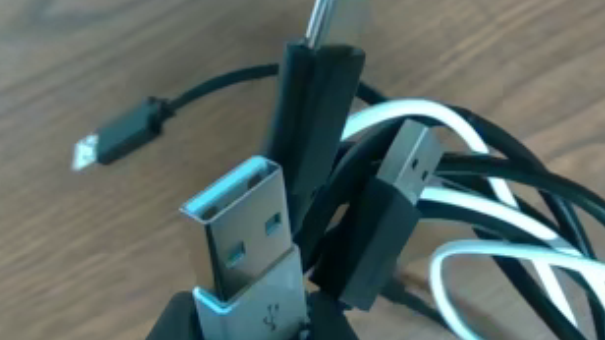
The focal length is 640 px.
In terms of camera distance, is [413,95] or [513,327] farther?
[413,95]

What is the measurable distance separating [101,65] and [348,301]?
0.949ft

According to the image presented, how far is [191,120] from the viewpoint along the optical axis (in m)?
0.344

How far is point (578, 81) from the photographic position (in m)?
0.324

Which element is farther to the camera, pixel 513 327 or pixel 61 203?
pixel 61 203

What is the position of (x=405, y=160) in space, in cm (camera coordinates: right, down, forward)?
(1.7, -0.2, 10.8)

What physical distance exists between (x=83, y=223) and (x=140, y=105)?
70mm

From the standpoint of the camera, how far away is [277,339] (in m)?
0.083

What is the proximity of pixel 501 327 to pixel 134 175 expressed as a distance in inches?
7.68

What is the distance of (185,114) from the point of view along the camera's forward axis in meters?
0.345

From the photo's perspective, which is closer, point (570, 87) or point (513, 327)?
point (513, 327)

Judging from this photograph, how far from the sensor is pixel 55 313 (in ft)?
1.073

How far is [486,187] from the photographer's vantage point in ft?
0.455

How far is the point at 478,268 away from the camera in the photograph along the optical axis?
1.015ft

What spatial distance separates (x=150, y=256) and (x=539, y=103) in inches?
8.28

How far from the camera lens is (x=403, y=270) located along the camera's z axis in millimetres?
313

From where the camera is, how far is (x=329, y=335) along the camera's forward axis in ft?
0.266

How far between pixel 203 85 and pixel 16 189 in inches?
4.68

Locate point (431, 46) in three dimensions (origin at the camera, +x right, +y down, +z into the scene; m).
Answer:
(0.067, -0.066, 0.338)

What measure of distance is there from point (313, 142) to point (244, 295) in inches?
0.96

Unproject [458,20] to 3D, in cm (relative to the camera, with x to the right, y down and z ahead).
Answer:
(8.2, -8.0, 34.0)

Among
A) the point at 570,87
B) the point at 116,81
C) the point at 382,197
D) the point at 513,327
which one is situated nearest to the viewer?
the point at 382,197

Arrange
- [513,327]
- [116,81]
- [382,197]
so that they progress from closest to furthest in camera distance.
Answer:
[382,197] < [513,327] < [116,81]
